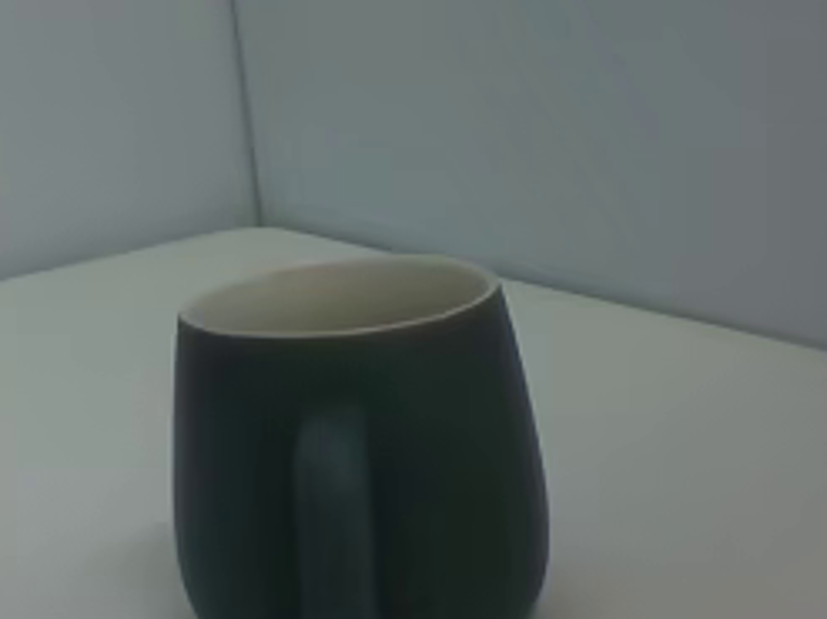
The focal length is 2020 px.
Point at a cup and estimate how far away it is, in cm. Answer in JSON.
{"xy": [363, 470], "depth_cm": 46.4}
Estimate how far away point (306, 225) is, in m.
0.988
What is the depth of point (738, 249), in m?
0.731
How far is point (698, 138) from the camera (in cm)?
73.7
